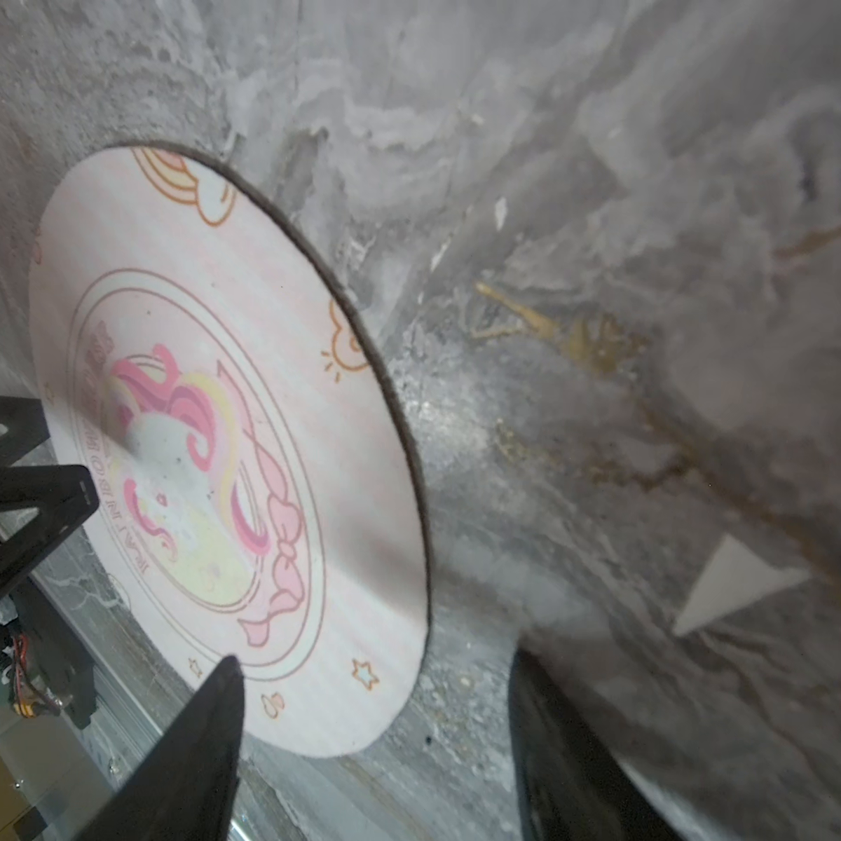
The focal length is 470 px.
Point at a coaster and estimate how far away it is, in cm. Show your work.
Pixel: (213, 395)
Edges: (113, 149), (346, 753)
Size in the image = sqrt((346 - 113)^2 + (753 - 149)^2) = 647 px
Actual size ≈ 16.9 cm
Distance = focal length * actual size / size in the image = 470 * 16.9 / 647 = 12.3 cm
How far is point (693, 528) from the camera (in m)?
0.07
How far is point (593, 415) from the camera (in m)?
0.07
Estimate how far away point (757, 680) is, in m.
0.07
